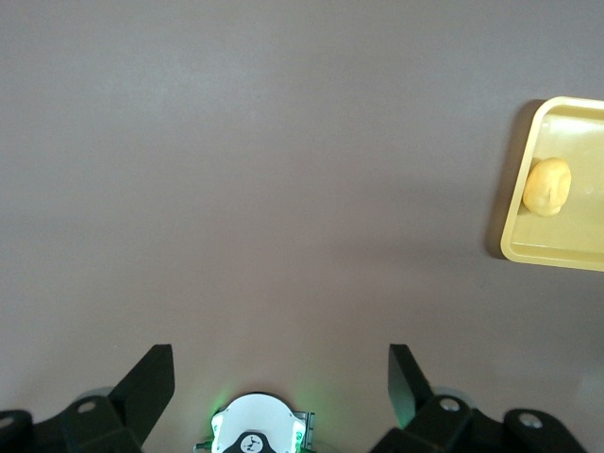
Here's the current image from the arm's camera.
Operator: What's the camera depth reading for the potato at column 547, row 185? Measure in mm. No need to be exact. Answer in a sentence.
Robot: Relative to the camera, the potato at column 547, row 185 sits at a depth of 557 mm.
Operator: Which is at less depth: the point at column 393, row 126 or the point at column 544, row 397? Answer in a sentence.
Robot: Measured from the camera, the closer of the point at column 393, row 126 and the point at column 544, row 397 is the point at column 393, row 126.
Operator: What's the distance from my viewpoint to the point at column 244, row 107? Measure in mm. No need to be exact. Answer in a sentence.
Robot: Measured from the camera, the point at column 244, row 107 is 576 mm away.
